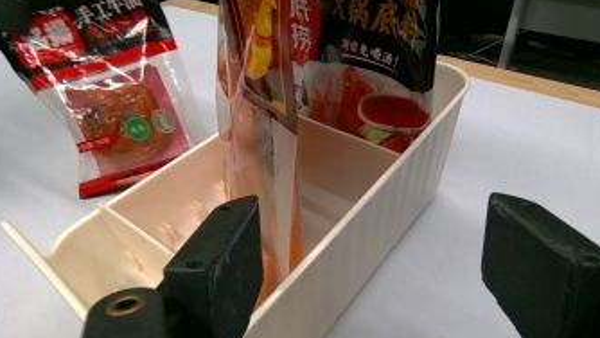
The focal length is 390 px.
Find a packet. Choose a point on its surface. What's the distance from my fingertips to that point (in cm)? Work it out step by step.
Where the fingertips would meet: pixel (371, 216), depth ≈ 11.2 cm
Packet: pixel (96, 63), depth ≈ 28.4 cm
Forward = object depth - fingertip depth = 28.4 - 11.2 = 17.2 cm
Right of the fingertips ≈ -18.8 cm
Down from the fingertips ≈ -10.2 cm
Distance = √(forward² + right² + down²) = √(17.2² + (-18.8)² + (-10.2)²) = 27.4 cm
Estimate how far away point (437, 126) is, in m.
0.208
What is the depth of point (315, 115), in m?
0.278
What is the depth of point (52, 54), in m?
0.277
